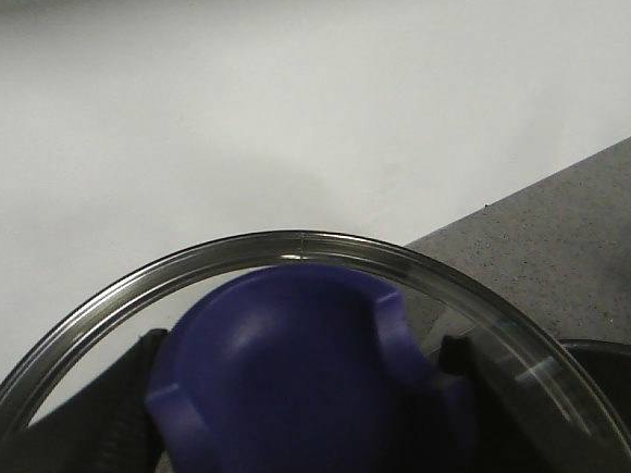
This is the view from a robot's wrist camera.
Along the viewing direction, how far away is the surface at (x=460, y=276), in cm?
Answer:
Looking through the camera, the surface at (x=460, y=276) is about 17.8 cm away.
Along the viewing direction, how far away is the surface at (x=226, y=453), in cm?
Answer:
Looking through the camera, the surface at (x=226, y=453) is about 9.1 cm away.
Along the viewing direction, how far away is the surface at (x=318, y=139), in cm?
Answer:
Looking through the camera, the surface at (x=318, y=139) is about 36.2 cm away.
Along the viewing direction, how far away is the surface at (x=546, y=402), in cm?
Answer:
Looking through the camera, the surface at (x=546, y=402) is about 8.4 cm away.
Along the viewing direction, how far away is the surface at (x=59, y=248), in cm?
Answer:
Looking through the camera, the surface at (x=59, y=248) is about 29.9 cm away.
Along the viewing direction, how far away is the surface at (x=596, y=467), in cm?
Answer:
Looking through the camera, the surface at (x=596, y=467) is about 6.9 cm away.
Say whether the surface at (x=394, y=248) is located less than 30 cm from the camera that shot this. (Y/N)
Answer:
Y
